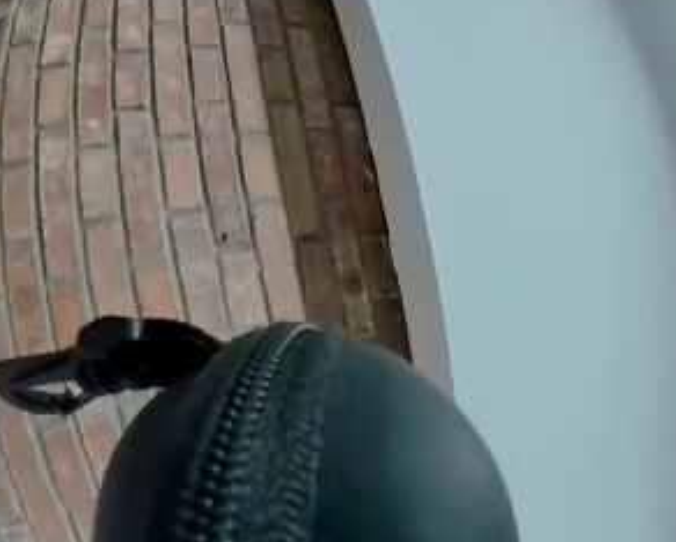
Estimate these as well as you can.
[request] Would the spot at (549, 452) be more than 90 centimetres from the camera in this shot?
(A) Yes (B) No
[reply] B
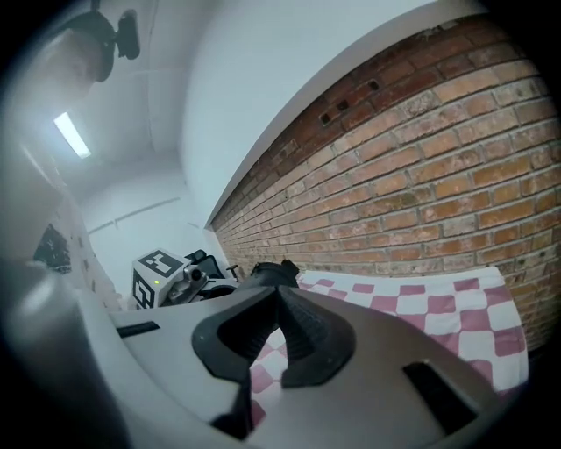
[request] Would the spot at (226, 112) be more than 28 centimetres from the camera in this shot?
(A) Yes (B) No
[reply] A
